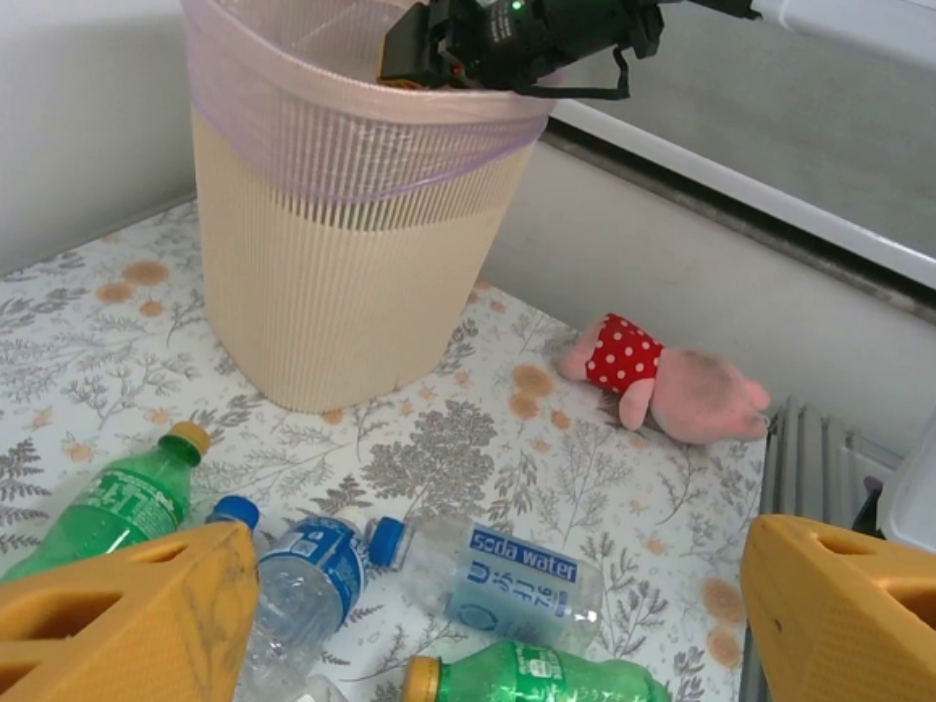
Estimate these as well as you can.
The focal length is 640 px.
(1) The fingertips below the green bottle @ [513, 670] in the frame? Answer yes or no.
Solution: No.
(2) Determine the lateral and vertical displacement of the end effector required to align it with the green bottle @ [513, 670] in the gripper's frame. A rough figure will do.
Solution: 1 cm to the right and 27 cm down to line up with the green bottle @ [513, 670].
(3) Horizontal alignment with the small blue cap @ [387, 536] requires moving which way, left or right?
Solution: The small blue cap @ [387, 536]? left.
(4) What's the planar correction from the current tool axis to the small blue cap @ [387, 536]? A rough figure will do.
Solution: To line the gripper up with the small blue cap @ [387, 536] in its own frame, it should move 7 cm to the left and 25 cm down.
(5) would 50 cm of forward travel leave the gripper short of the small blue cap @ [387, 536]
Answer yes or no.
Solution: no
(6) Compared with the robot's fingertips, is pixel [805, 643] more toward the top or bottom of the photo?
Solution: Pixel [805, 643] is nearer the bottom of the photo than the robot's fingertips.
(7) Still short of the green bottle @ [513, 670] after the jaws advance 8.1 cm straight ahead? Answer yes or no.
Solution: yes
